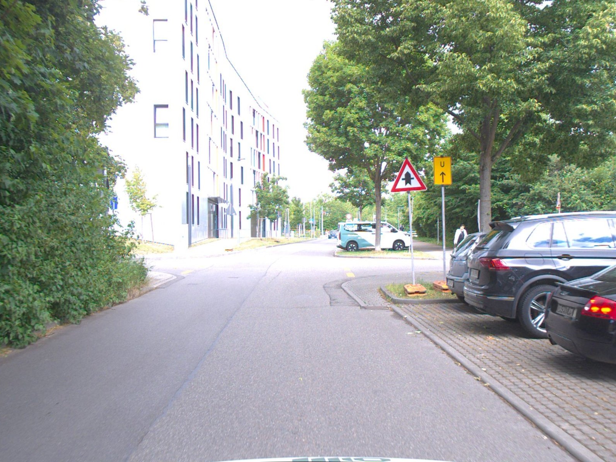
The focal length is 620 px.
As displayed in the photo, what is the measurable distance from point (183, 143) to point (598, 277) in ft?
129

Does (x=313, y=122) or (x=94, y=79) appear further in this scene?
(x=313, y=122)

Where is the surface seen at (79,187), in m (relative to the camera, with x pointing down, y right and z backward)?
(-0.66, -3.64, -9.93)

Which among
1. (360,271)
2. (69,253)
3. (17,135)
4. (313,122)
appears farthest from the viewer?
(313,122)

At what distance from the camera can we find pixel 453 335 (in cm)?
897

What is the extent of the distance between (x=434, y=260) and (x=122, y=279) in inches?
752

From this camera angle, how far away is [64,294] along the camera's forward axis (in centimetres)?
924

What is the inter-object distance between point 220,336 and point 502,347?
3.90 meters

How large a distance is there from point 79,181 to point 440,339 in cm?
622

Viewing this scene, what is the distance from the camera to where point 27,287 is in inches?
303

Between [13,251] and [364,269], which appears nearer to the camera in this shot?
[13,251]

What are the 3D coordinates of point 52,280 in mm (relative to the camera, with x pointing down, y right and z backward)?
(630, -3440, -8365)

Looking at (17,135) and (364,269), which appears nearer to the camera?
(17,135)

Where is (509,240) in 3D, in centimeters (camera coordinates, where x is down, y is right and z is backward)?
(13, 286, -881)

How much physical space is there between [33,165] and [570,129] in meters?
12.6

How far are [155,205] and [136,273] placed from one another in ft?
88.9

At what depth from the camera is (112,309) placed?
38.3 ft

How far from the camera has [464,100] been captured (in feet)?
43.5

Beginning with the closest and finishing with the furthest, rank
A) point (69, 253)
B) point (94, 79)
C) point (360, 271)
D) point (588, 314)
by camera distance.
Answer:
1. point (588, 314)
2. point (69, 253)
3. point (94, 79)
4. point (360, 271)

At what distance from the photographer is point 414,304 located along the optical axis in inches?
505

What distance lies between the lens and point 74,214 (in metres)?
9.35

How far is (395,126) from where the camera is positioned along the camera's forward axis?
32470 mm

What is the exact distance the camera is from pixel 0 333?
7194mm
